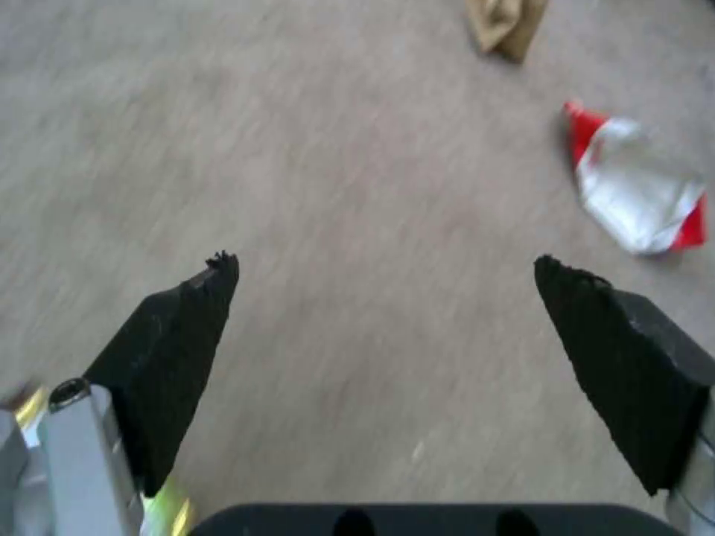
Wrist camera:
**Which one is farther, camera-wise: the surface at (648, 161) or the surface at (267, 79)?**
The surface at (648, 161) is the more distant one.

**Which has the larger distance to the camera, the surface at (164, 342) or the surface at (550, 459)?**
Farther: the surface at (550, 459)

**Camera distance of the surface at (640, 403)?**
The depth is 8.3 cm.

**Tell me the distance between the camera and the surface at (530, 328).**
Looks like 26.5 cm.

**does the camera sit more than 20 cm from the surface at (554, 365)**
Yes

**What is the true 3D distance from the surface at (530, 328) to the surface at (164, 342)?**
Looks like 25.0 cm.

